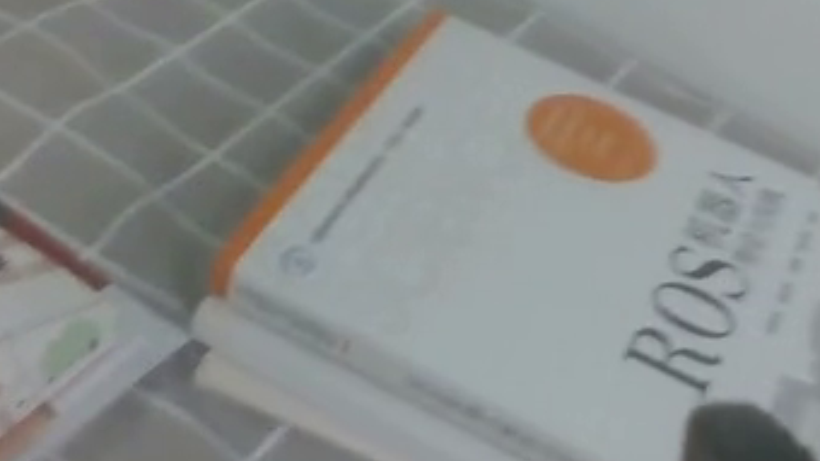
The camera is 362 mm above the table.
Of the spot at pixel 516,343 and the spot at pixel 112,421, the spot at pixel 112,421 is lower.
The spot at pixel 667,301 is 38 mm above the table.
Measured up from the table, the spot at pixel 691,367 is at 37 mm.
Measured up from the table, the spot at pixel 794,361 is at 39 mm.
